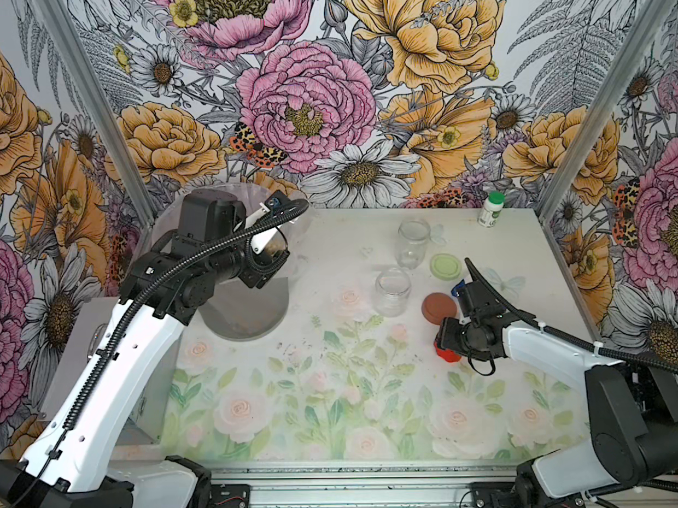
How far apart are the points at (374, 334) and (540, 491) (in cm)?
44.1
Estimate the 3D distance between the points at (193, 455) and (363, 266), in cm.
59.4
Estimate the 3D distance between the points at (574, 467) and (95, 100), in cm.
115.8
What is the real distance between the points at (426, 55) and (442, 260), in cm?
50.8
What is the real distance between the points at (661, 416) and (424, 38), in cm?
79.1
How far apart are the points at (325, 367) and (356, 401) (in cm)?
10.6
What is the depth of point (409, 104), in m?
1.009
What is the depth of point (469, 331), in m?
0.782
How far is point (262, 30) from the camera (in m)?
0.880
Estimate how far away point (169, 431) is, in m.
0.842
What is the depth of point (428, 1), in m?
0.843
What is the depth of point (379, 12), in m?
0.856
